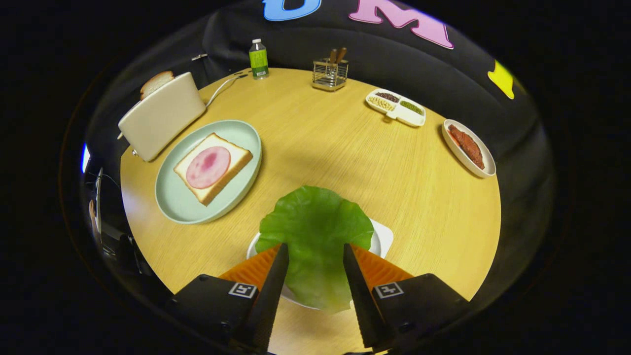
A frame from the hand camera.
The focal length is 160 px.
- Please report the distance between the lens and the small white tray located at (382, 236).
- 17.8 centimetres
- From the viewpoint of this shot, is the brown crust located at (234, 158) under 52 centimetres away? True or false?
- true
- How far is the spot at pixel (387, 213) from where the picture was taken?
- 20.5 centimetres
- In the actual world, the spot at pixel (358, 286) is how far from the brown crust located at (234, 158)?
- 23.5 centimetres
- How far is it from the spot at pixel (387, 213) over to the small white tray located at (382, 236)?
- 4.2 centimetres
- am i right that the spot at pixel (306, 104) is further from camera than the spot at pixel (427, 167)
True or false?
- true
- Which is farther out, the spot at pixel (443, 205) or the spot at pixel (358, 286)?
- the spot at pixel (443, 205)
